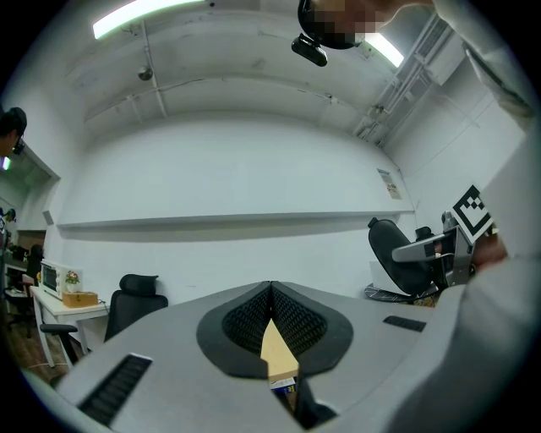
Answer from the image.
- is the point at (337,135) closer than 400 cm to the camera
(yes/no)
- yes
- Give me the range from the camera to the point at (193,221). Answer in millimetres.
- ~983 mm
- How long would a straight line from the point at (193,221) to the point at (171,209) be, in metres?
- ~0.212 m
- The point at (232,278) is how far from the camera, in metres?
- ~0.919 m
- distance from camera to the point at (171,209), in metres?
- ~0.858 m
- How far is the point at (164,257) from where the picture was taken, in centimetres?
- ~86.1 cm
